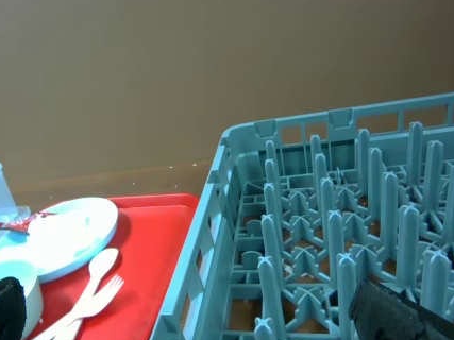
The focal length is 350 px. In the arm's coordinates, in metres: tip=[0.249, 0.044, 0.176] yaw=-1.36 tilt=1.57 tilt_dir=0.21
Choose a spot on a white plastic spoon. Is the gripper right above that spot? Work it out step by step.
White plastic spoon: pixel (101, 264)
Spot straight below the gripper: below the image
Gap right in the image: about -0.153 m
Gap up in the image: about 0.260 m
Image right, in the arm's axes = (cos(yaw), sin(yaw)) = (cos(-1.36), sin(-1.36)) = (0.209, -0.978)
Image up, in the arm's axes = (-sin(yaw), cos(yaw)) = (0.978, 0.209)
Move = gap right * image right + gap up * image up = -0.153 * (0.209, -0.978) + 0.260 * (0.978, 0.209) = (0.222, 0.204) m
New position = tip + move = (0.249, 0.044) + (0.222, 0.204) = (0.471, 0.248) m
Distance to move = sqrt(0.222^2 + 0.204^2) = 0.301 m
Lined up (within 0.02 m)? 0.301 >= 0.02, so no
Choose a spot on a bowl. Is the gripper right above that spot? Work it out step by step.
Bowl: pixel (18, 269)
Spot straight below the gripper: below the image
Gap right in the image: about -0.239 m
Gap up in the image: about 0.237 m
Image right, in the arm's axes = (cos(yaw), sin(yaw)) = (cos(-1.36), sin(-1.36)) = (0.209, -0.978)
Image up, in the arm's axes = (-sin(yaw), cos(yaw)) = (0.978, 0.209)
Move = gap right * image right + gap up * image up = -0.239 * (0.209, -0.978) + 0.237 * (0.978, 0.209) = (0.182, 0.283) m
New position = tip + move = (0.249, 0.044) + (0.182, 0.283) = (0.431, 0.327) m
Distance to move = sqrt(0.182^2 + 0.283^2) = 0.336 m
Lined up (within 0.02 m)? 0.336 >= 0.02, so no
